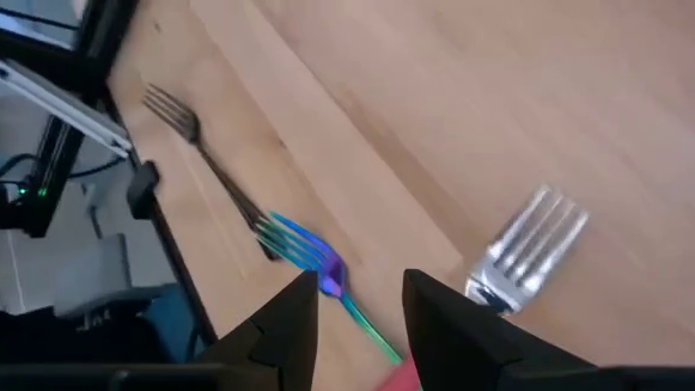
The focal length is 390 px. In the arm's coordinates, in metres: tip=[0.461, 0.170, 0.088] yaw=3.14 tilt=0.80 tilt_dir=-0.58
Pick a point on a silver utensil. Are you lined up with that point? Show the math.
Silver utensil: pixel (524, 255)
Where the gripper would land if it went straight down: (474, 266)
Error right in the image ≈ 0.020 m
Error up in the image ≈ 0.006 m
Image right, in the arm's axes = (cos(yaw), sin(yaw)) = (cos(3.14), sin(3.14)) = (-1.000, 0.002)
Image up, in the arm's axes = (-sin(yaw), cos(yaw)) = (-0.002, -1.000)
Move = error right × image right + error up × image up = 0.020 × (-1.000, 0.002) + 0.006 × (-0.002, -1.000) = (-0.020, -0.006) m
Target = tip + move = (0.461, 0.170) + (-0.020, -0.006) = (0.441, 0.164) m
Length of the move = √((-0.020)² + (-0.006)²) = 0.021 m
Lined up (within 0.02 m)? 0.021 ≥ 0.02, so no
